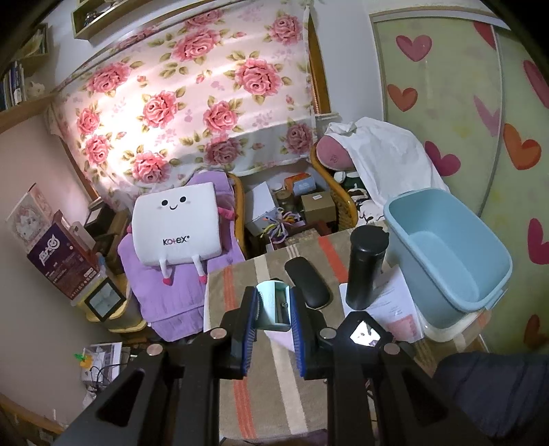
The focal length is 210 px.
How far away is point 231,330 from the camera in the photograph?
0.272ft

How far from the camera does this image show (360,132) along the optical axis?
0.79m

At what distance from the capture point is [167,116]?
2.633 ft

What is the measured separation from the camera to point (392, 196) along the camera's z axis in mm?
741

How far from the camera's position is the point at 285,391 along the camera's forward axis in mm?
338

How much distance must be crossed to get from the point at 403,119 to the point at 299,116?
61.2cm

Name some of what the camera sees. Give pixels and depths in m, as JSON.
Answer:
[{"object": "black flask", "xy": [365, 268], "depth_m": 0.334}, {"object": "blue tub", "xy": [446, 254], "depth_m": 0.451}, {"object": "small mint-green box", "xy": [273, 304], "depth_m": 0.110}]

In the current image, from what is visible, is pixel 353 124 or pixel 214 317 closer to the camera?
pixel 214 317

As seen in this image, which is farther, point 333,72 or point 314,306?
point 333,72

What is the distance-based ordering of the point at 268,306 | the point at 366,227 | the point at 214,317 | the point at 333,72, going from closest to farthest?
the point at 268,306, the point at 366,227, the point at 214,317, the point at 333,72

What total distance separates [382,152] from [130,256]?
1.20 metres

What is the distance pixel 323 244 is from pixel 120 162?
1.06m

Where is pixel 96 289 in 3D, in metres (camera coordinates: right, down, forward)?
(-0.751, 0.225, 0.658)

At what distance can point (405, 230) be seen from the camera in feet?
1.70

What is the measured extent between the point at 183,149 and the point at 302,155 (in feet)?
2.06

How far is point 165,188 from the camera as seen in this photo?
989 mm

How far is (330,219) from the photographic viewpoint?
0.97m

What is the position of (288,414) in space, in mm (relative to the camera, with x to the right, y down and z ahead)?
(35, 342, 299)
